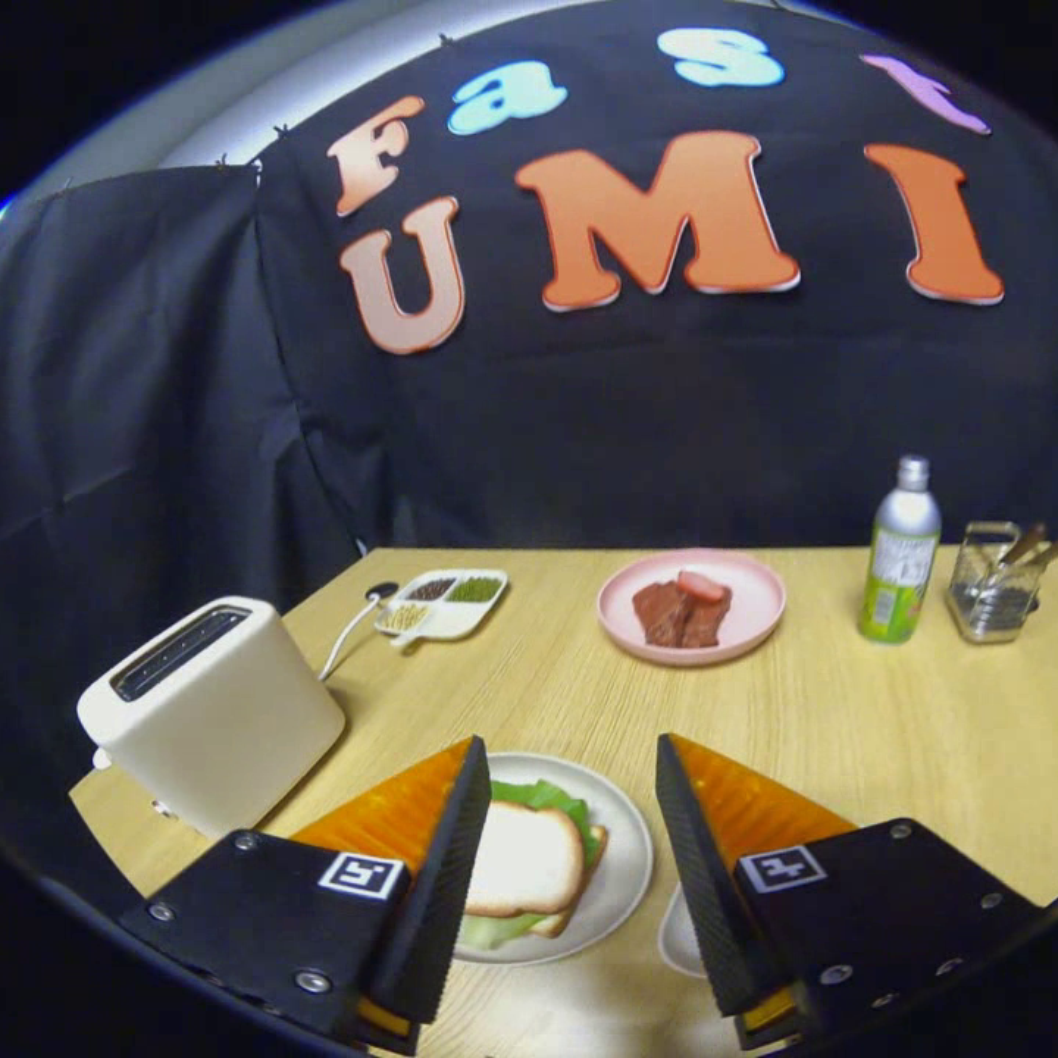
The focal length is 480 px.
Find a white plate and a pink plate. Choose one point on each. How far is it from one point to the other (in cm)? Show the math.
White plate: pixel (626, 869), depth ≈ 23.3 cm
Pink plate: pixel (758, 604), depth ≈ 49.5 cm
Offset in the image plane ≈ 23.0 cm
Depth offset = 49.5 − 23.3 = 26.2 cm
Straight-line distance = √(offset in the image plane² + depth offset²) = √(23.0² + 26.2²) = 34.9 cm
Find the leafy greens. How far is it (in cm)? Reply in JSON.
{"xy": [548, 797], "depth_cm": 29.5}
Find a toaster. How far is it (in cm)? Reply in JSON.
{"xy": [215, 714], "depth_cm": 26.6}
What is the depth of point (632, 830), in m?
0.254
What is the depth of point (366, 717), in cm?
43.3
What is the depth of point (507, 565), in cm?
72.2
